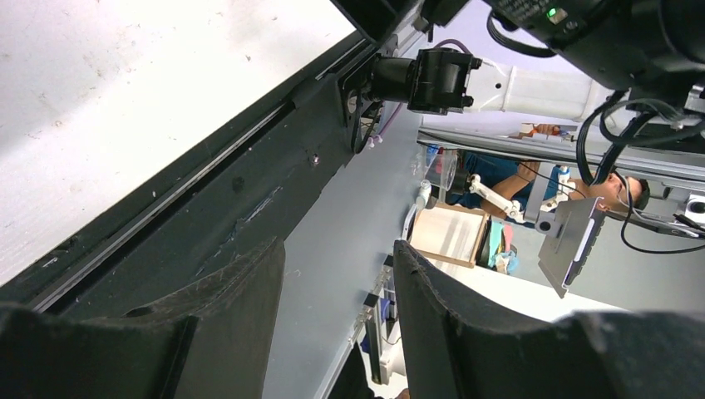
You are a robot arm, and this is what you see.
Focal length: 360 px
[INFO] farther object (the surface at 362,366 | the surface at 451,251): surface at 451,251
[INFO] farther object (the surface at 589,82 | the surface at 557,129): surface at 557,129
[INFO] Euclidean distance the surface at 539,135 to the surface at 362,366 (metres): 0.738
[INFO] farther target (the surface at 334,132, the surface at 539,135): surface at 539,135
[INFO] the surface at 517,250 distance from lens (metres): 2.906
